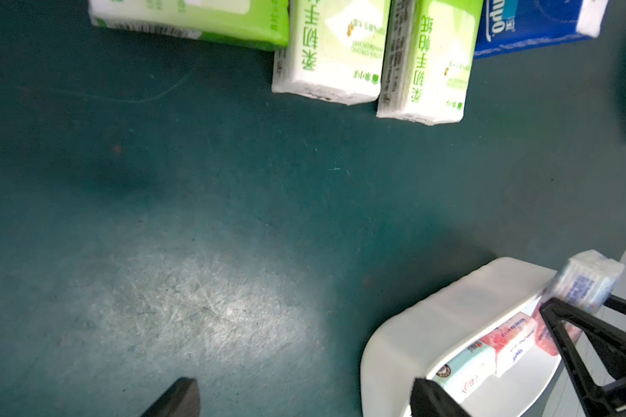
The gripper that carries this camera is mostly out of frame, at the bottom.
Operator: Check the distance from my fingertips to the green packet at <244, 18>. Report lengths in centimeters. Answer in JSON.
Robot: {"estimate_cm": 13.3}
